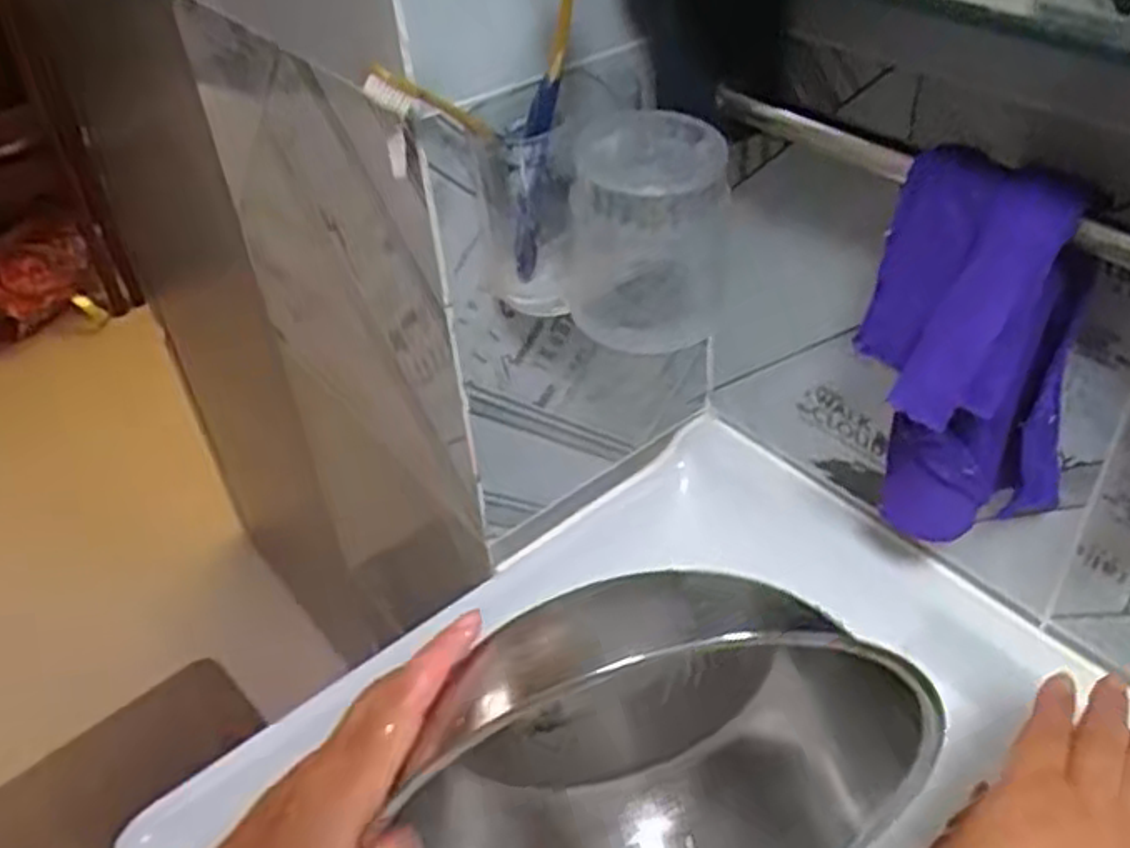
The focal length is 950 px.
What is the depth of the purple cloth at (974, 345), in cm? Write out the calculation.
Edges: (994, 161), (935, 543)
Physical size ~ 18.8 cm
Apparent size = sqrt((994 - 935)**2 + (543 - 161)**2) = 387 px
Distance from the camera = focal length * physical size / apparent size = 950 * 18.8 / 387 = 46.1 cm
